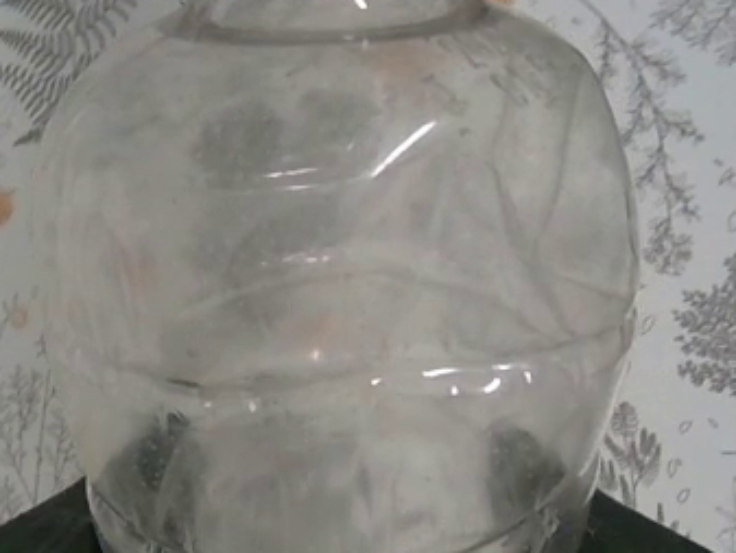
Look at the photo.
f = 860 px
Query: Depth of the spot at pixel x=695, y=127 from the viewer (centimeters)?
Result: around 34.4 centimeters
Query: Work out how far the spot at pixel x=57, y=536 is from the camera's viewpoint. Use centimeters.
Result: around 9.1 centimeters
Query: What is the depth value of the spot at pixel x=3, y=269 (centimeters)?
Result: around 39.8 centimeters
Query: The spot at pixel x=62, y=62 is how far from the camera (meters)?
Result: around 0.422 meters
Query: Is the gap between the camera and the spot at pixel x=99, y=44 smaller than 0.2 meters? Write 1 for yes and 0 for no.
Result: 0
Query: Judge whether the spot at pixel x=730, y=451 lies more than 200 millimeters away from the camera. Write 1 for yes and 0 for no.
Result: 1
